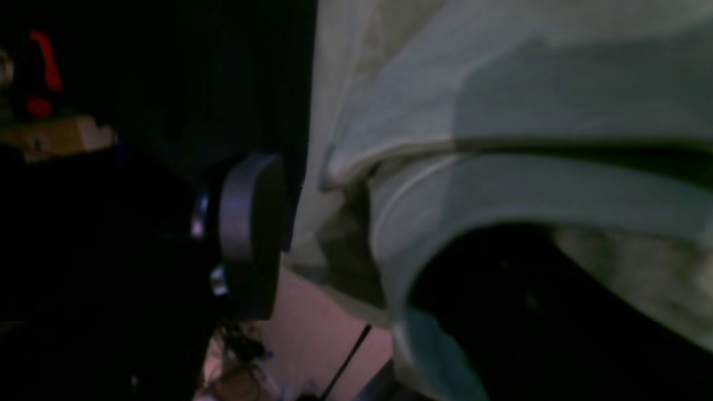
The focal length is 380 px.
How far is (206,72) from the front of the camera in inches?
9.26

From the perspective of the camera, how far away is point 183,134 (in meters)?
0.279

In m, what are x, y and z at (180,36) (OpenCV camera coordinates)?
(-0.110, -0.102, 0.238)

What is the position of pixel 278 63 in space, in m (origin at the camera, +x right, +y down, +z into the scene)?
(-0.041, -0.071, 0.199)

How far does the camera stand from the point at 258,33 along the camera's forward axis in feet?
0.653

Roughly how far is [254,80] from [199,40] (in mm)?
49

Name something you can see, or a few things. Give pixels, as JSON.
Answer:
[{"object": "T-shirt", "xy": [529, 103]}]

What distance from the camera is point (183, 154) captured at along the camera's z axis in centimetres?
28.7

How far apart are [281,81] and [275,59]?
0.037 feet

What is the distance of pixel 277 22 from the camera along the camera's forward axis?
18.9cm

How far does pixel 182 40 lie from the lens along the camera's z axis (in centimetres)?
23.9

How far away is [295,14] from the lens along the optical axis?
18.1 centimetres

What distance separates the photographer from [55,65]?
0.372 meters
